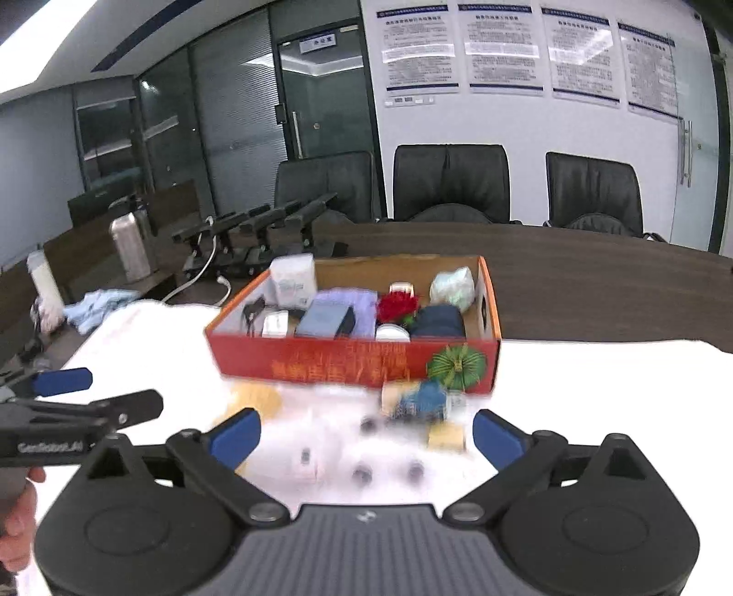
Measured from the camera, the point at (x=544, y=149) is 2128 mm away.
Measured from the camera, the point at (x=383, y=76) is 2216 mm away.
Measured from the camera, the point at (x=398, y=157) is 1271 mm away.
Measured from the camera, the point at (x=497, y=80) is 1947 mm away.
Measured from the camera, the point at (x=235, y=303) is 421 mm away.
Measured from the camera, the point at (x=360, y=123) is 2540 mm away.
